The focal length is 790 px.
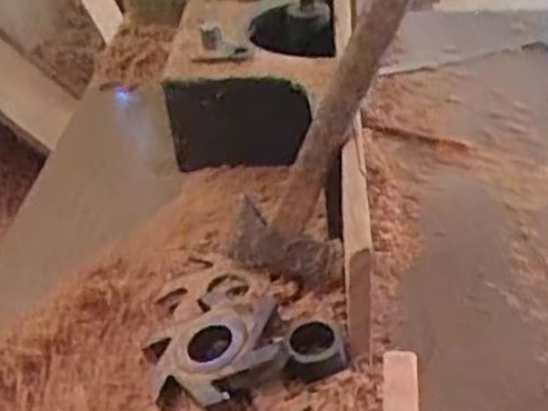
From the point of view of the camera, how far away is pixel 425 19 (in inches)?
42.66

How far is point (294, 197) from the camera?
2.177ft

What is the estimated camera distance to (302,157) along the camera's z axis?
26.05 inches

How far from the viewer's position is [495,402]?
1.893ft

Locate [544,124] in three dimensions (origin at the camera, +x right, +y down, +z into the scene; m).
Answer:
(0.316, -0.095, 0.909)

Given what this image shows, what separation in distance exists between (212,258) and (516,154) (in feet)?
1.210

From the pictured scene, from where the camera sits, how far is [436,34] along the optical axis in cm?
108.7

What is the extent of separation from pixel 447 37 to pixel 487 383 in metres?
0.620

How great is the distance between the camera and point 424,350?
624 mm

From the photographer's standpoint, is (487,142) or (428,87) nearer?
(487,142)

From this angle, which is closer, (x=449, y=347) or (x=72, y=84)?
(x=449, y=347)

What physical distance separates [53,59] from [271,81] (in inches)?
50.43

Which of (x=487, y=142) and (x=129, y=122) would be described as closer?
(x=487, y=142)

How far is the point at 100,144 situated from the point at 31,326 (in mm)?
373

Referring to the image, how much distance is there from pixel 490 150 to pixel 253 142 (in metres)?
0.267

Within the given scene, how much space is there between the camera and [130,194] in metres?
0.976

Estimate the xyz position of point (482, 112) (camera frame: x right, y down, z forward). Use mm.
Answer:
(242, -108, 906)

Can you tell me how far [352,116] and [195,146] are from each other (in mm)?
276

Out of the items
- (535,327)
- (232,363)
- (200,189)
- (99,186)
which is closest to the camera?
(232,363)

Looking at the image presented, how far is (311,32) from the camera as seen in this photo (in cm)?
88.0

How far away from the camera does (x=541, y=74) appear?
0.983m

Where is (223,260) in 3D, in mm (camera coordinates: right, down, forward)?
(-44, 49, 707)

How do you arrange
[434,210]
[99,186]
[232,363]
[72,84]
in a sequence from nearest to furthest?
1. [232,363]
2. [434,210]
3. [99,186]
4. [72,84]
